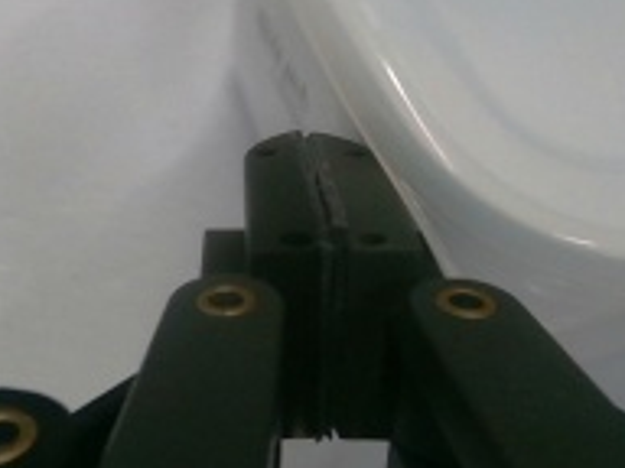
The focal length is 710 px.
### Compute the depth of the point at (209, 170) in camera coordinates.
6.0in, roughly.

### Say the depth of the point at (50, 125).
I'd say 6.0in.

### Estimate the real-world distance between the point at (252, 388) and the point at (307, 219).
roughly 1.3in

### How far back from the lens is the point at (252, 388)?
Its depth is about 2.6in.

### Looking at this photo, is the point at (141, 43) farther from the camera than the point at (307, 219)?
Yes.

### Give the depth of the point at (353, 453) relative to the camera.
It's about 5.1in away.

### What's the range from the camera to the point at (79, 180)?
About 5.8in from the camera.

